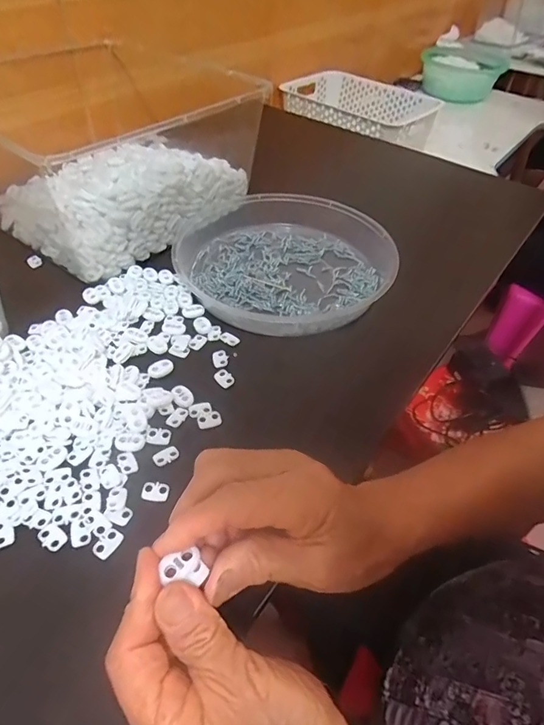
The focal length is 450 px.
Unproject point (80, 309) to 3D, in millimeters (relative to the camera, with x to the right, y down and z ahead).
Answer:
(-190, -52, 443)

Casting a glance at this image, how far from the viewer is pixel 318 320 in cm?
43.9

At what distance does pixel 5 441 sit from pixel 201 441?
0.476 feet

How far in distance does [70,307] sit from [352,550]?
1.202ft

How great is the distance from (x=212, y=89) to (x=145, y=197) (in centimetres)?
41.7

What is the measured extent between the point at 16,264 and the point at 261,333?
28.7 cm

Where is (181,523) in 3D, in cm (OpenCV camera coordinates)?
(-4.4, 7.8, 21.5)

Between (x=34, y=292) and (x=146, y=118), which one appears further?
(x=146, y=118)

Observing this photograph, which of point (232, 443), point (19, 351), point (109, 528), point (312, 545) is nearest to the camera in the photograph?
point (312, 545)

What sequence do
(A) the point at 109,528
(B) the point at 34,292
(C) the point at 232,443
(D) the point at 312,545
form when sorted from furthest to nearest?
(B) the point at 34,292, (C) the point at 232,443, (A) the point at 109,528, (D) the point at 312,545

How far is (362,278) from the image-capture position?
0.49m

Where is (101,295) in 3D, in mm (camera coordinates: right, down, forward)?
(-174, -68, 454)

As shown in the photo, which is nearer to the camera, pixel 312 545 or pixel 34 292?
pixel 312 545

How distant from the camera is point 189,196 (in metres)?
0.51

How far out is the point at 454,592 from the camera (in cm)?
37.4

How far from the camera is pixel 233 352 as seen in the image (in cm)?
41.4

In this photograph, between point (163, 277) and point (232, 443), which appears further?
point (163, 277)

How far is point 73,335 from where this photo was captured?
408 millimetres

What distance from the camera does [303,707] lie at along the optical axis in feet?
0.62

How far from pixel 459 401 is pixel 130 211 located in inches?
24.48

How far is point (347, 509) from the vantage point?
0.21 meters

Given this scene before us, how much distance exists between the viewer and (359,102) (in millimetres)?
1085

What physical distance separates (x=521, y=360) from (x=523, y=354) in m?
0.02
